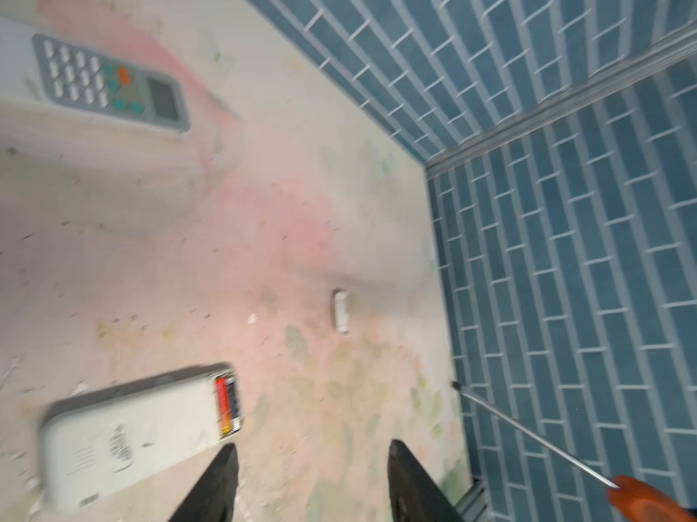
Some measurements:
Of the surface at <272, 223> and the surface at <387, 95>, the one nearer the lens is the surface at <272, 223>.
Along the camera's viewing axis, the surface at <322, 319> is 37cm out.
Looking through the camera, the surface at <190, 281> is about 25cm away.
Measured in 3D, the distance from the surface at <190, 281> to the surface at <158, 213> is 6cm.
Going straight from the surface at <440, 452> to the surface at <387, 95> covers 66cm.
